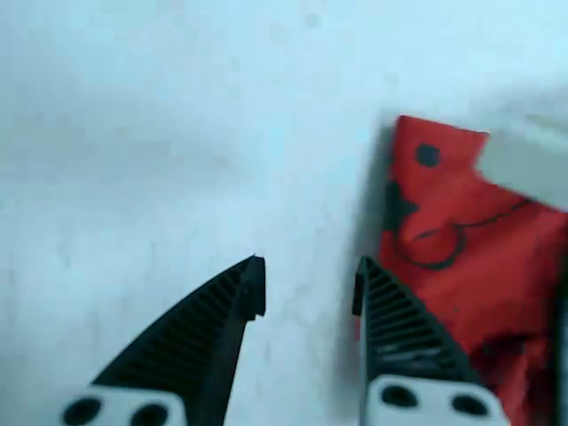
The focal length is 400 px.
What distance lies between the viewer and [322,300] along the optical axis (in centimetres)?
20.3

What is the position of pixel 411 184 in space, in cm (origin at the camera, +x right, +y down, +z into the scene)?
(5.6, -1.3, 17.8)

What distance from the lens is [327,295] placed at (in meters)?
0.203

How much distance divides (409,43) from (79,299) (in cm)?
19.9

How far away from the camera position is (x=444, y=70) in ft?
0.645

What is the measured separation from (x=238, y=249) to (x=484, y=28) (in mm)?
162

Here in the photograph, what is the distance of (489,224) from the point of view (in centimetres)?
18.1

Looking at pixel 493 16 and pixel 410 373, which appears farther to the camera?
pixel 493 16

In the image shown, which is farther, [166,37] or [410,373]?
[166,37]

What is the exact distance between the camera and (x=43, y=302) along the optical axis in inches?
7.42

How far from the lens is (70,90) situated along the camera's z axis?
18.1cm

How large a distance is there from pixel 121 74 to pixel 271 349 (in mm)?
149

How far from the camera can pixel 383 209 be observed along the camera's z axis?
201 millimetres

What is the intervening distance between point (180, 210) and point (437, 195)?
11.9 centimetres

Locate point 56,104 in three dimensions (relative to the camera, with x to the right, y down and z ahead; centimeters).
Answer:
(-10.2, -4.9, 18.1)

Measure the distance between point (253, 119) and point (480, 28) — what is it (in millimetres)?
120

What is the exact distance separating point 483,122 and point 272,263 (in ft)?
0.414

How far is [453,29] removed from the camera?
195 mm

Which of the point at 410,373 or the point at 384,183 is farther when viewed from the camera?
the point at 384,183

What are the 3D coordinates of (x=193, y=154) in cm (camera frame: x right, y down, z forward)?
(-4.3, -2.8, 18.9)

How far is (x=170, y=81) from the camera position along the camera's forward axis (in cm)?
18.5
